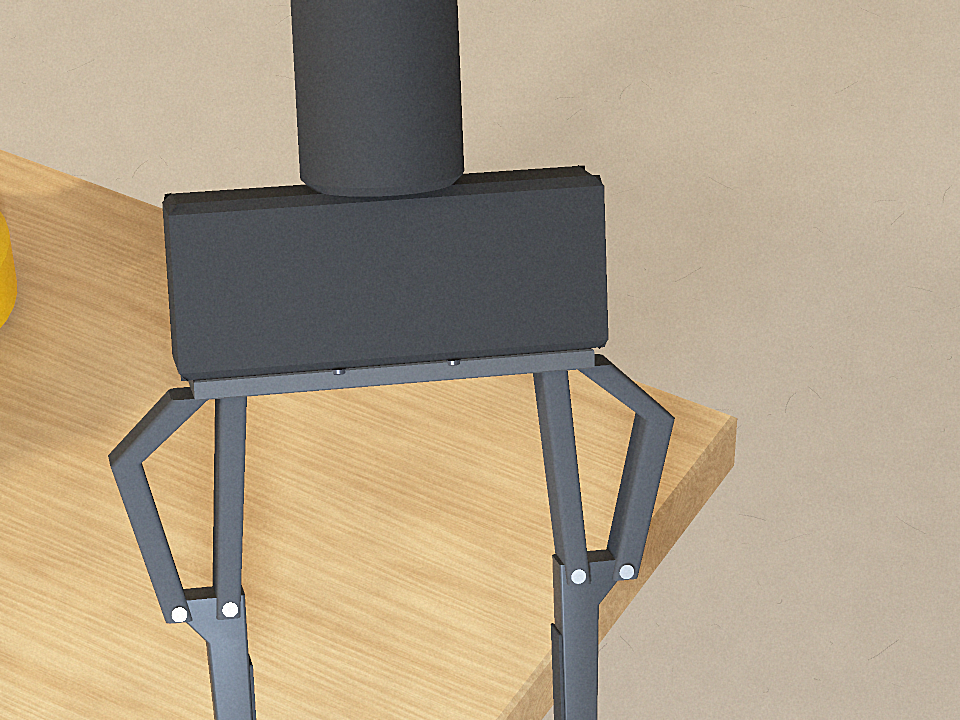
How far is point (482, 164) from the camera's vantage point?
260.5cm

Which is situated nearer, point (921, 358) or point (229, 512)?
point (229, 512)

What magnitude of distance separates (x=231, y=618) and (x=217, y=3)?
2.104 meters

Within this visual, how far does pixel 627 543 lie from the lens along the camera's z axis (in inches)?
31.83

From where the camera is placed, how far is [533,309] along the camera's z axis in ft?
2.566

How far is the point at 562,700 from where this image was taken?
818 millimetres

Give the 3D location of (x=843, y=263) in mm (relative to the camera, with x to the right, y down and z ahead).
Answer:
(338, -90, 2480)

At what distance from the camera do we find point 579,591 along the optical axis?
81.1 cm

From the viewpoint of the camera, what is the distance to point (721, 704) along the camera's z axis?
206.1 cm

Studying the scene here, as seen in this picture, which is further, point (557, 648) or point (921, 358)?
point (921, 358)

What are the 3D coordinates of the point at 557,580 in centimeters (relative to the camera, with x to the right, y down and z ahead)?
(2.4, 6.7, 81.3)

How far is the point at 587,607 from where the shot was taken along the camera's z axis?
81.3 cm

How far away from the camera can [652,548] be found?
1040 millimetres

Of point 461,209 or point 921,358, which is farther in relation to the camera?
point 921,358

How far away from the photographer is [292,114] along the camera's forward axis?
2674 mm

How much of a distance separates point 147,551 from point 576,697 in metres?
0.141

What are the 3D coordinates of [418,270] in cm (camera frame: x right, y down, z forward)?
(-1.8, -2.6, 77.3)

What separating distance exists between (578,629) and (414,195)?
14.6 cm

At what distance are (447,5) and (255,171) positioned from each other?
6.099 ft

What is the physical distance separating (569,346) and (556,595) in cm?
8.1

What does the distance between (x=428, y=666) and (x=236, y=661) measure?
0.189m
